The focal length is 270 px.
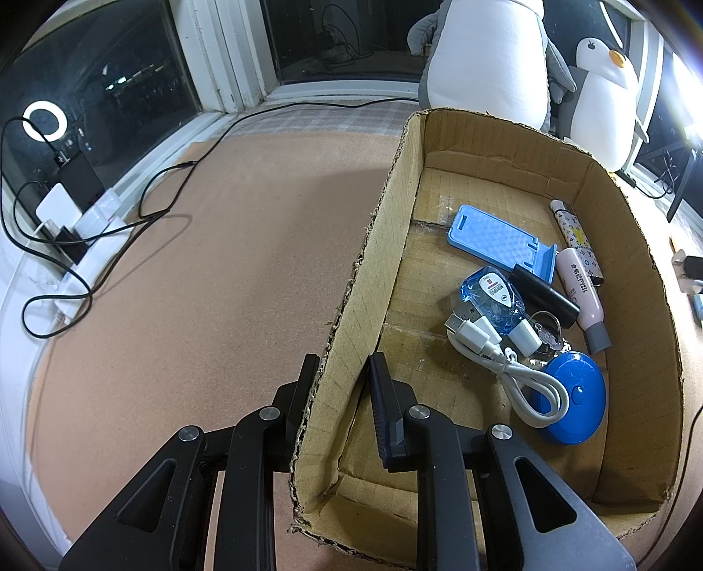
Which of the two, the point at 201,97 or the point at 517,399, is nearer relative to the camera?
the point at 517,399

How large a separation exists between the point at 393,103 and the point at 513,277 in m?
0.35

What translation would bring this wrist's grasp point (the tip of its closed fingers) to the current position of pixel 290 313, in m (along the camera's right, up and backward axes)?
(-0.033, 0.022, -0.028)

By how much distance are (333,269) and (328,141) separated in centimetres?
18.5

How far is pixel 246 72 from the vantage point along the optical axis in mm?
341

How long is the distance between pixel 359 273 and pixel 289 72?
0.52 m

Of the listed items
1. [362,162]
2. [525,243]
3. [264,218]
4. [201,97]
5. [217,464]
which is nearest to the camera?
[217,464]

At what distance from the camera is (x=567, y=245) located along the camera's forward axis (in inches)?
6.05

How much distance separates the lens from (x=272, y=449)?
0.07 meters

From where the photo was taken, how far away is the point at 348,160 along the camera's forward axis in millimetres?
244

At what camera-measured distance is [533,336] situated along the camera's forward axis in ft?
0.38

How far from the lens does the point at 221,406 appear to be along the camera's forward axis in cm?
13.0

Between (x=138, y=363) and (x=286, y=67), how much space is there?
0.54 m

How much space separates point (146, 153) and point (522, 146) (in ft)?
1.63

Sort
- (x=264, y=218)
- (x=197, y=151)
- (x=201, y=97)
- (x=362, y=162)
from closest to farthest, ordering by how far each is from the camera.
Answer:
1. (x=264, y=218)
2. (x=362, y=162)
3. (x=197, y=151)
4. (x=201, y=97)

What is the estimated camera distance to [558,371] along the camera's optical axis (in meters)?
0.10

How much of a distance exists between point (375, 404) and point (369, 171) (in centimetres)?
20.5

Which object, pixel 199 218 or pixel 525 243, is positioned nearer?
pixel 525 243

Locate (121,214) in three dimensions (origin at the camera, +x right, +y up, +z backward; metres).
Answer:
(-0.293, 0.102, -0.252)

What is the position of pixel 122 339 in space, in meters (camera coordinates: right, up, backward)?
(-0.178, -0.037, -0.159)

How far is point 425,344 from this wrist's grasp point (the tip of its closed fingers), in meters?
0.04

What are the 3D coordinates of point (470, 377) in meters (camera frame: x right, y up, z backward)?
(0.063, -0.043, -0.121)

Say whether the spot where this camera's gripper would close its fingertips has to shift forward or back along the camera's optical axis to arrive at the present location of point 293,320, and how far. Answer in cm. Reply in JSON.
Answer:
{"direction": "forward", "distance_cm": 2.5}

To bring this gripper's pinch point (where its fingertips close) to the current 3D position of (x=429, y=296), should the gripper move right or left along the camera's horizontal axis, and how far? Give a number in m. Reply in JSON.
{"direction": "right", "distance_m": 0.048}

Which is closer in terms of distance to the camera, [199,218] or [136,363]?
[136,363]

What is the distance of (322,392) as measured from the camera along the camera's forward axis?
0.07m

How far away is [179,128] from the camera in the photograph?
13.46 inches
